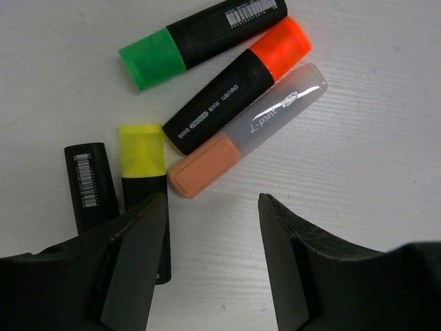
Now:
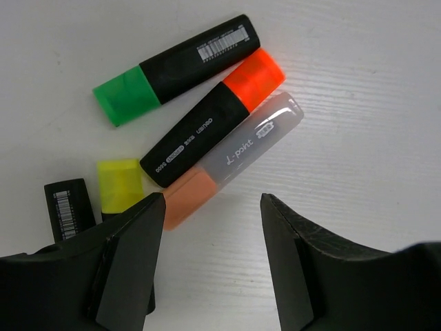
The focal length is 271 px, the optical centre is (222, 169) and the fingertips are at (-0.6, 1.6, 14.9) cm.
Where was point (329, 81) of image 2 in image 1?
[353, 56]
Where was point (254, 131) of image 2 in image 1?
[279, 100]
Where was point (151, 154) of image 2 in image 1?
[174, 119]
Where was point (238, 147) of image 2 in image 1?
[262, 115]
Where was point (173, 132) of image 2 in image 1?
[198, 97]
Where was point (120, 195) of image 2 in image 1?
[141, 160]
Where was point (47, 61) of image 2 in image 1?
[71, 21]
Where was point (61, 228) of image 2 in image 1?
[81, 191]
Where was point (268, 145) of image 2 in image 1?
[291, 115]
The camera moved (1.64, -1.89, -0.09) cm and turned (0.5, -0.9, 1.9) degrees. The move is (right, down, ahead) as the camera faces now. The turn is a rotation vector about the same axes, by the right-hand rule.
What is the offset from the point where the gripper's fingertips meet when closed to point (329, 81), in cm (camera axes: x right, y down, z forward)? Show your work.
Match in image 1: (353, 56)
Lens distortion: small
With the camera's turn undone = (353, 56) rotated by (-0.5, 0.9, -1.9) degrees = (354, 54)
Shift in y = 54 − 81 = -27 px
Pixels from centre = 54 − 169 = -115 px
Depth = (focal length × move down − pixels from centre × move ahead) ÷ shift = (271 × (-1.89) − (-115) × (-0.09)) ÷ (-27) = (-512.19 − 10.35) ÷ (-27) = -522.54 ÷ (-27) = 19.4 cm
Right of the camera = (x − centre x) × depth ÷ focal length = (329 − 222) × 19.4 ÷ 271 = 7.7 cm
Down from the camera = (y − centre y) × depth ÷ focal length = (81 − 169) × 19.4 ÷ 271 = -6.3 cm
Offset = (right, down, depth) − fingertips = (7.7, -6.3, 19.4) − (-0.6, 1.6, 14.9) = (8.3, -7.9, 4.5) cm
Would the fingertips close on that exact spot? no
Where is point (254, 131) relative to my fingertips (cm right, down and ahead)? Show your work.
Match in image 1: (279, 100)
Lens distortion: small
With the camera's turn undone = (279, 100) rotated by (-0.5, 0.9, -1.9) degrees = (281, 100)
Shift in y = 100 − 131 = -31 px
Pixels from centre = 100 − 169 = -69 px
Depth = (focal length × move down − pixels from centre × move ahead) ÷ shift = (271 × (-1.89) − (-69) × (-0.09)) ÷ (-31) = (-512.19 − 6.21) ÷ (-31) = -518.4 ÷ (-31) = 16.7 cm
Right of the camera = (x − centre x) × depth ÷ focal length = (254 − 222) × 16.7 ÷ 271 = 2.0 cm
Down from the camera = (y − centre y) × depth ÷ focal length = (131 − 169) × 16.7 ÷ 271 = -2.3 cm
Offset = (right, down, depth) − fingertips = (2.0, -2.3, 16.7) − (-0.6, 1.6, 14.9) = (2.6, -3.9, 1.8) cm
Would the fingertips close on that exact spot? no
